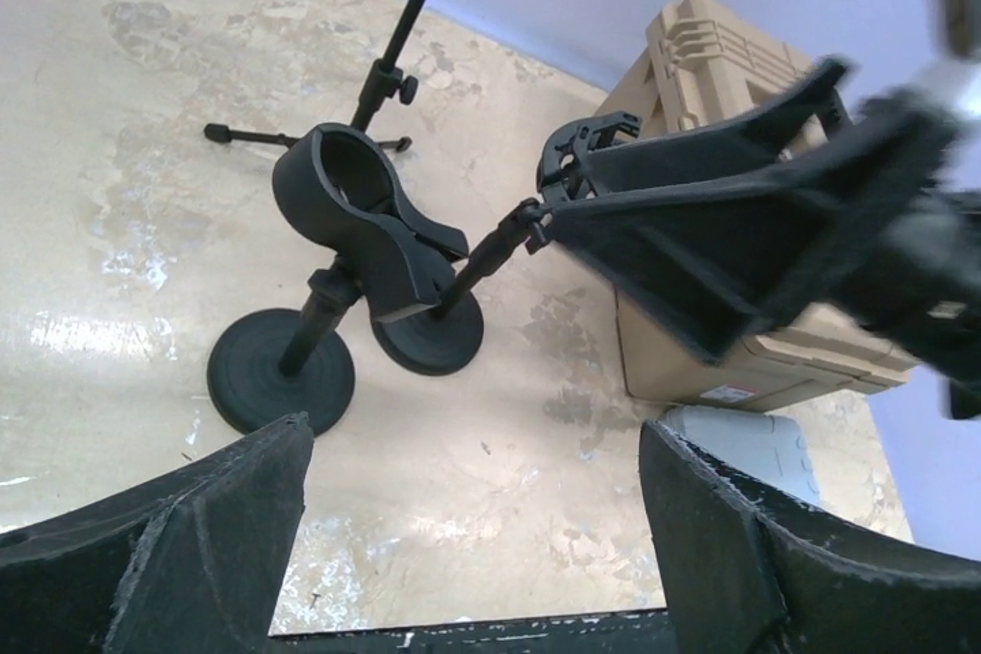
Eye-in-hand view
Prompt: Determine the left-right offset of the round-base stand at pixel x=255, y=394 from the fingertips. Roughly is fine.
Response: Roughly 18 cm left for the round-base stand at pixel x=255, y=394.

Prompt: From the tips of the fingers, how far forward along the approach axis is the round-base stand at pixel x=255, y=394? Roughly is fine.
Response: Roughly 17 cm.

